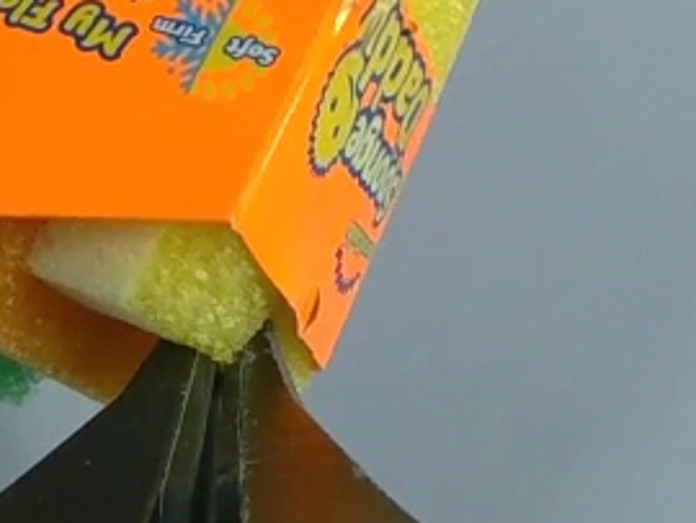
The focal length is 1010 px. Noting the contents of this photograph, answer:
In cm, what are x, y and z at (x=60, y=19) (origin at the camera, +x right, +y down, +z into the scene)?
(-3.4, -2.9, 11.5)

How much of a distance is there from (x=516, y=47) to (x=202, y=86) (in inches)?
28.58

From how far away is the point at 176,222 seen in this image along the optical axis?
0.107 m

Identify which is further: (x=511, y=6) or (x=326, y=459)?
(x=511, y=6)

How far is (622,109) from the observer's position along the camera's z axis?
775mm

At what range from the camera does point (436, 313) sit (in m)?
0.803

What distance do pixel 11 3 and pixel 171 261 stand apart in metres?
0.037

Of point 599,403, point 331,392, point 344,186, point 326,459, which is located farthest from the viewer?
point 331,392

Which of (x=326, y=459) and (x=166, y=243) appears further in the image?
(x=166, y=243)

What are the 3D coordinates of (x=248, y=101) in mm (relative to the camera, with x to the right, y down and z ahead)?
(-11, -18, 111)

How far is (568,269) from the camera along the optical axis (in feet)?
2.541

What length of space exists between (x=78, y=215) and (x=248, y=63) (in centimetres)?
2.6

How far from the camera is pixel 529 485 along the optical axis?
769 millimetres

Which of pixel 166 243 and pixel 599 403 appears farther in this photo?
pixel 599 403

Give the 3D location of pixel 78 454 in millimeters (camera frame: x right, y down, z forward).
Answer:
(-24, 17, 91)

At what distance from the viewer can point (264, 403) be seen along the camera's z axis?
105 millimetres

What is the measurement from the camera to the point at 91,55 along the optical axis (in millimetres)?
113

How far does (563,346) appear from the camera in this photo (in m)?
0.771

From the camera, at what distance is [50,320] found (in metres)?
0.123

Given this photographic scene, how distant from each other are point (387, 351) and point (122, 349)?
68.5 cm

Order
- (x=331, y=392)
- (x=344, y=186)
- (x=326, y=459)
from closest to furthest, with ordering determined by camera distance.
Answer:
(x=326, y=459)
(x=344, y=186)
(x=331, y=392)

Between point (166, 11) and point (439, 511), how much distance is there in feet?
2.327

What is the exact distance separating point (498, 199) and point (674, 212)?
0.424ft
